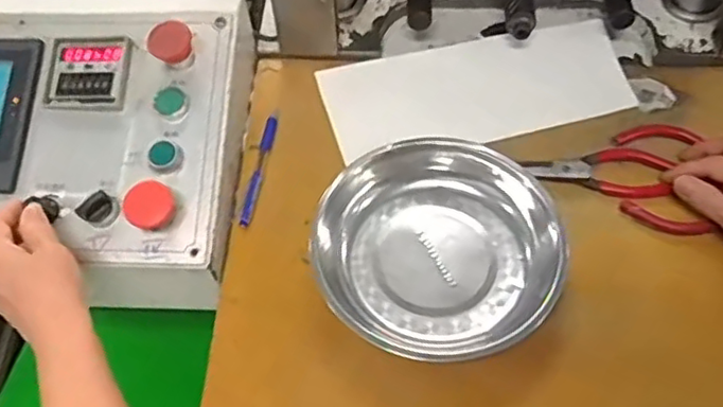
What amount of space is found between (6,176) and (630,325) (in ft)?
1.79

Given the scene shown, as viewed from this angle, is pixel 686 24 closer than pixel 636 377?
No

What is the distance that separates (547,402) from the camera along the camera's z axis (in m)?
0.51

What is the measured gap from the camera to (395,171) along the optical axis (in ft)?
1.92

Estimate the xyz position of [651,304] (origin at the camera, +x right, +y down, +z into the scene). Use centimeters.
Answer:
(23.8, 8.3, 54.6)

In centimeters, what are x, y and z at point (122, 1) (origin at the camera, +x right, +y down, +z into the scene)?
(-22.8, -19.3, 63.6)

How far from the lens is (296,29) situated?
0.67 m

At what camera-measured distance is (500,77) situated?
0.68 meters

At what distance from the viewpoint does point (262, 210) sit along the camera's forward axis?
0.60m

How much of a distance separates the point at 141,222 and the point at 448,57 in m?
0.34

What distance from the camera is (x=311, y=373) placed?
20.48 inches

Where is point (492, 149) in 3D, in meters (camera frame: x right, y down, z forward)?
(0.116, -0.048, 0.592)

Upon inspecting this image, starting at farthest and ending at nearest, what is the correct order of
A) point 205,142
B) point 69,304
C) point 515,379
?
point 205,142 > point 515,379 > point 69,304

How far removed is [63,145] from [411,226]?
31.6 centimetres

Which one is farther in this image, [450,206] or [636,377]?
[450,206]

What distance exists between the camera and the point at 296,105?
657 mm

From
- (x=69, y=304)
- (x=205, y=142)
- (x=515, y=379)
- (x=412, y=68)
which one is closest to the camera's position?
(x=69, y=304)

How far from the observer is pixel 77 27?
63.3cm

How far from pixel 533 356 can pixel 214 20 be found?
41.2 centimetres

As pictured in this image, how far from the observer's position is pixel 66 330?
449mm

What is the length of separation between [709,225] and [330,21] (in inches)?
15.39

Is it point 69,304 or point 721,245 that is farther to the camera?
point 721,245

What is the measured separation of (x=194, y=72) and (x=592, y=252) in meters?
0.38
